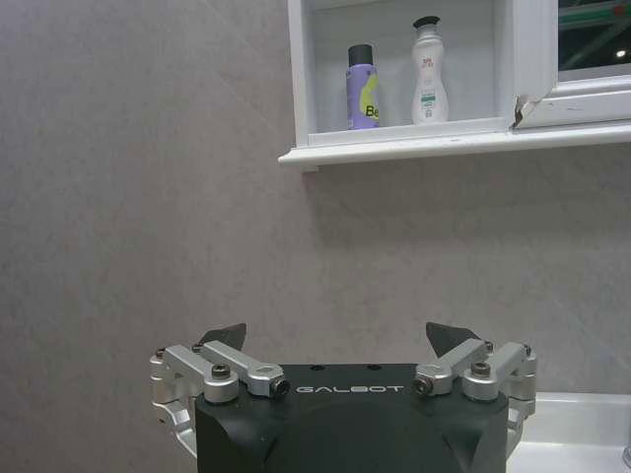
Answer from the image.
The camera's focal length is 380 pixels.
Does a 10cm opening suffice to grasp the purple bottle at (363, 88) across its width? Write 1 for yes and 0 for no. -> 1
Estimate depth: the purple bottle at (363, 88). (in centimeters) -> Roughly 51.7cm.
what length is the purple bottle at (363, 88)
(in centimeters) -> Roughly 11.2cm.
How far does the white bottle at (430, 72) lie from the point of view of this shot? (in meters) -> Roughly 0.502m.
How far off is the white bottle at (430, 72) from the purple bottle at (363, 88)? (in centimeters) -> Roughly 9.0cm.
